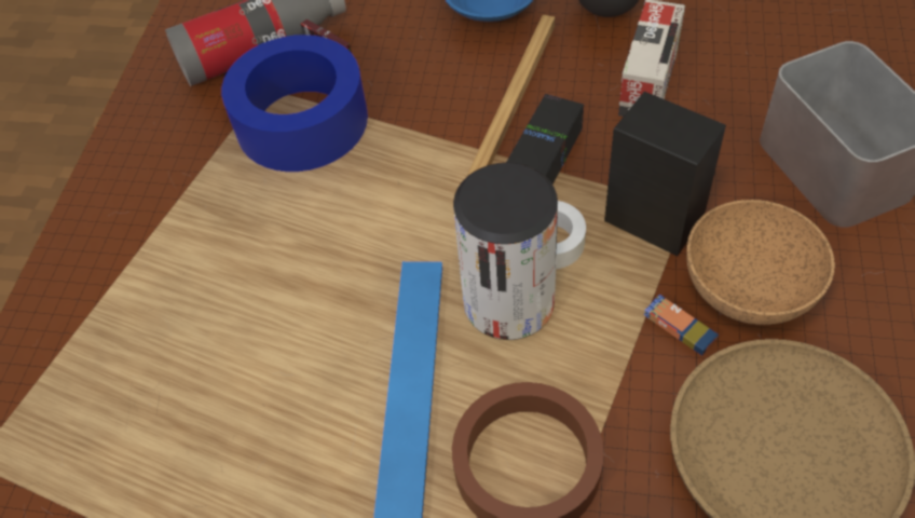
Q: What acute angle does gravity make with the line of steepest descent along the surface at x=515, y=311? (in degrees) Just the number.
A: 0
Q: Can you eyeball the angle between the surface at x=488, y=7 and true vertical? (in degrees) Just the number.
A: 90
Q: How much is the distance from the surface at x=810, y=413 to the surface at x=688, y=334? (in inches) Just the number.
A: 3.7
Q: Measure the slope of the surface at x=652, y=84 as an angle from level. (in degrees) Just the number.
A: 90
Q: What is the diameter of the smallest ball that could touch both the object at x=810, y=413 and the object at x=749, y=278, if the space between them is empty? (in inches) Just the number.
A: 0.4
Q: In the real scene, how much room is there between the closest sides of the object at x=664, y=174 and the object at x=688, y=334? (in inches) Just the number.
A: 1.7
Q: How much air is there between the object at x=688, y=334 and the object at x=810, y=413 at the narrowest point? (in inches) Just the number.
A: 0.5
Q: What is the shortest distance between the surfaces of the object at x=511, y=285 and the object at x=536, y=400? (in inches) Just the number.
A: 1.8
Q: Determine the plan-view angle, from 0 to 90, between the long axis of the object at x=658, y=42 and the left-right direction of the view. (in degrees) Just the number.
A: 72
